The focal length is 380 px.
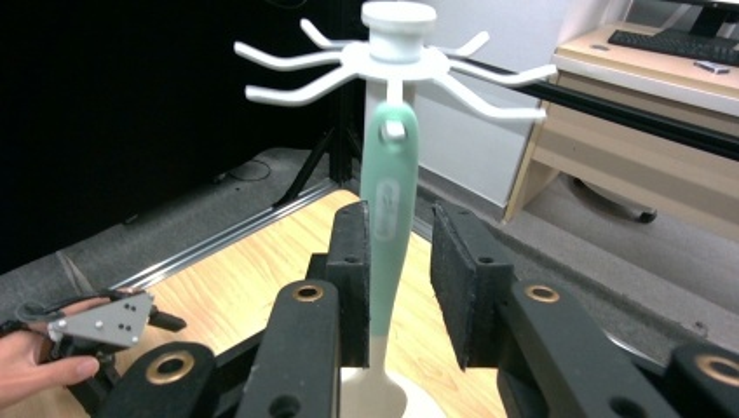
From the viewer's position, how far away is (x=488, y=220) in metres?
1.643

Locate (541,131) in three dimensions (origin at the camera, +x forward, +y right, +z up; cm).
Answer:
(137.4, 62.7, 28.1)

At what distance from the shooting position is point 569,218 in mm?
1667

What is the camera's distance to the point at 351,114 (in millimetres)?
1568

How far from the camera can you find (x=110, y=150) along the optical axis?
129.2 centimetres

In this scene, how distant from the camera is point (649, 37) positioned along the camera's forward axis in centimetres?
126.7

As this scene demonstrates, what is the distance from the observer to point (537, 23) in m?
1.195

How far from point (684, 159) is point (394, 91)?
1.365 metres

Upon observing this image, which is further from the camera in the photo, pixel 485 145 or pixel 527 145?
pixel 485 145

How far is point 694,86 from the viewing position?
1.006m

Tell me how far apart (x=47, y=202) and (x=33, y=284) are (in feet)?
1.008

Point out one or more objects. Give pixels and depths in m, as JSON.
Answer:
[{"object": "hook", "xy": [394, 91], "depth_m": 0.117}, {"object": "spatula", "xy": [389, 216], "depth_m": 0.112}]

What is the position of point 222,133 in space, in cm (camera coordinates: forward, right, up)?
(162.1, -62.8, 32.3)

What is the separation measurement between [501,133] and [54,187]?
1.564 metres

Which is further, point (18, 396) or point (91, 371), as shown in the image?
point (91, 371)

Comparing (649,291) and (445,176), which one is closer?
(649,291)

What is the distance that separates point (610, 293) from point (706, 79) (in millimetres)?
734

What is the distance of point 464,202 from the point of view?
5.652 feet
